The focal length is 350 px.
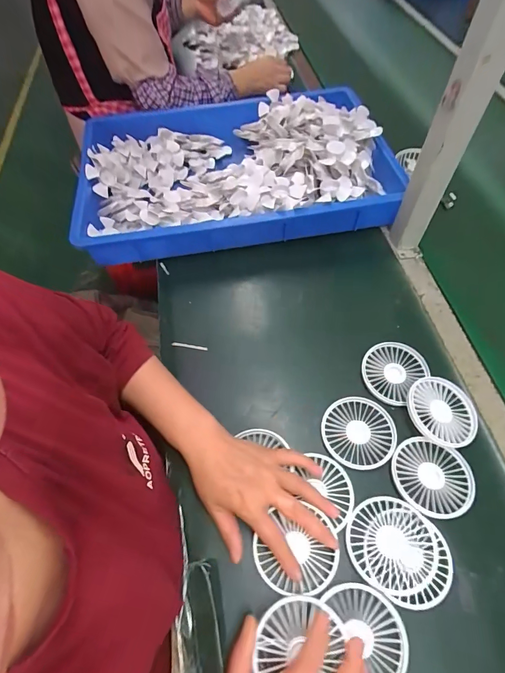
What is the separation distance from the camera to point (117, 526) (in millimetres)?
262

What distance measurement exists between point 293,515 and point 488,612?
20.8 cm

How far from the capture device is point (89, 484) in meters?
0.251

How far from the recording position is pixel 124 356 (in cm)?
42.3

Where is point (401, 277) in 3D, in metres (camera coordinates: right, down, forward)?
(0.244, -0.096, 0.577)

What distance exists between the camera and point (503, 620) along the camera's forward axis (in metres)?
0.341

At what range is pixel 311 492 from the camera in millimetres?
383

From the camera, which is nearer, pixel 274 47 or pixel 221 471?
pixel 221 471

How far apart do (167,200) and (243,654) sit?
63.4cm

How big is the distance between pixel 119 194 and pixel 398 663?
0.759m

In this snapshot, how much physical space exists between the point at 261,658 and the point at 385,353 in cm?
36.8

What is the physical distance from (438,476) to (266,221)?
1.412 feet

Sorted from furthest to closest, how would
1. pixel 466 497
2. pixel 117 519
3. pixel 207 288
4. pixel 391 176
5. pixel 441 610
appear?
1. pixel 391 176
2. pixel 207 288
3. pixel 466 497
4. pixel 441 610
5. pixel 117 519

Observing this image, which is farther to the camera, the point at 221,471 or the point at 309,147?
the point at 309,147

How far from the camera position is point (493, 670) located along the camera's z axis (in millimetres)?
328

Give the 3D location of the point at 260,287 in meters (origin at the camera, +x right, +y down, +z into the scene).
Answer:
(0.013, -0.083, 0.594)

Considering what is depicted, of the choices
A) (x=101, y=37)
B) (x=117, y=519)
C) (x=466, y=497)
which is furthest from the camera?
(x=101, y=37)

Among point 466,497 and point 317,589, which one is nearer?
point 317,589

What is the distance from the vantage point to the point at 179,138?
76.3 cm

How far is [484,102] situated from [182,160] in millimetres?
526

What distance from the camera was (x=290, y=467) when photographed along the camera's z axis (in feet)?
1.335

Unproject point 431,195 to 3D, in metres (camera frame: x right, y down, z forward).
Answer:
(0.268, -0.211, 0.527)

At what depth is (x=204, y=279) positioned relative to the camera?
1.971 ft
